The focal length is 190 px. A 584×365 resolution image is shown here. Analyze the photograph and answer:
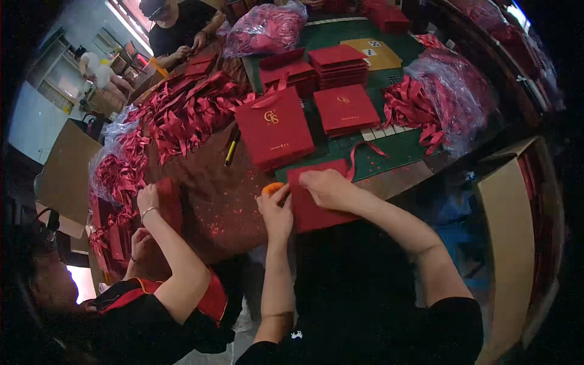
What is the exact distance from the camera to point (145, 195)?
0.383m

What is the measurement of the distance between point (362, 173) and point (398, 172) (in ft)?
0.300

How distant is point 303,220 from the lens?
378 mm

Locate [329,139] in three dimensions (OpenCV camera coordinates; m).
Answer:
(0.090, -0.105, 0.434)

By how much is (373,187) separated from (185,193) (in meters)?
0.521

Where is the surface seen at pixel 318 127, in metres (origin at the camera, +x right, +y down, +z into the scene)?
(0.066, -0.138, 0.443)

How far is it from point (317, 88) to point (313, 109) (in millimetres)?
75

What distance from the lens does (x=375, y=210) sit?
1.028 feet

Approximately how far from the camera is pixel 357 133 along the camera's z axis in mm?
432

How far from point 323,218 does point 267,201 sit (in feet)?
0.396

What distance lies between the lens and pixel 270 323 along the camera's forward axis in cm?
29.9

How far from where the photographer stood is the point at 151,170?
57.6 centimetres

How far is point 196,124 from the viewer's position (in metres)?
0.510

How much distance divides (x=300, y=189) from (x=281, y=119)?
15.7cm

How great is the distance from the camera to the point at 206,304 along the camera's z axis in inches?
16.63

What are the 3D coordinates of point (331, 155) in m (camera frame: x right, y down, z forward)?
(0.093, -0.064, 0.429)

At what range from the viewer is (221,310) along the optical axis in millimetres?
447
